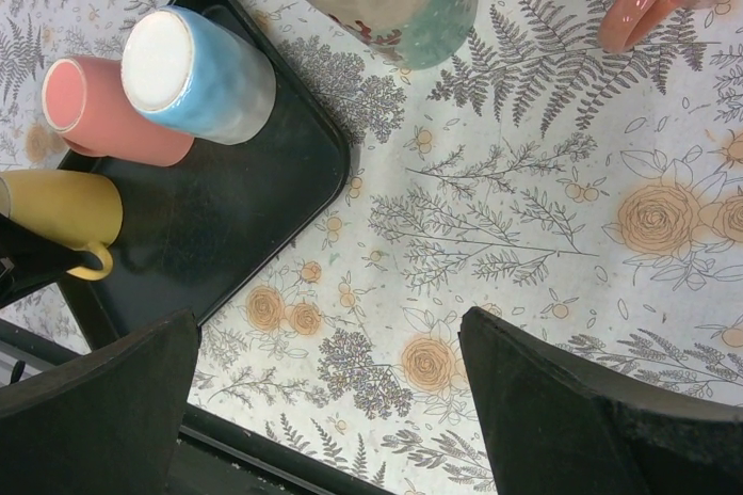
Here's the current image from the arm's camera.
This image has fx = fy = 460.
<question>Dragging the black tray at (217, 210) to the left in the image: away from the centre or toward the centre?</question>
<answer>away from the centre</answer>
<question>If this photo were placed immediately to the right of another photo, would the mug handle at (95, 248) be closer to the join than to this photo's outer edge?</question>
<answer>yes</answer>
